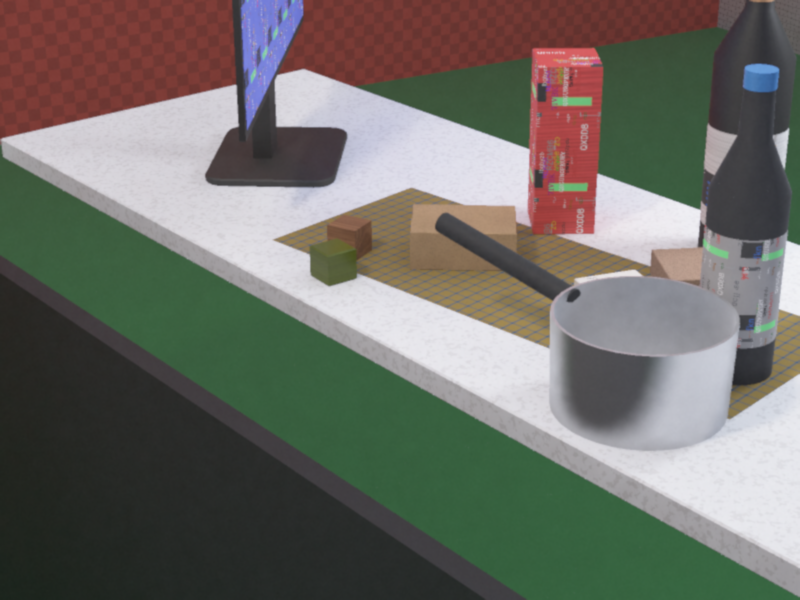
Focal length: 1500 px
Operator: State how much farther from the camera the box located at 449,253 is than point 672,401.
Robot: around 1.2ft
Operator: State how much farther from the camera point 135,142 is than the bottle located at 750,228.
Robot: around 2.4ft
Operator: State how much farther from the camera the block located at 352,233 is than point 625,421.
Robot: around 1.3ft
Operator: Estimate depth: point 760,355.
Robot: around 4.7ft
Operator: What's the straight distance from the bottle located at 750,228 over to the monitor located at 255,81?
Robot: around 2.2ft
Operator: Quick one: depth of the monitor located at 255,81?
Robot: around 5.9ft
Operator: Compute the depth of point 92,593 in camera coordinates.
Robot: around 4.8ft
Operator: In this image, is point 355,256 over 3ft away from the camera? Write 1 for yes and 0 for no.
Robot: 1
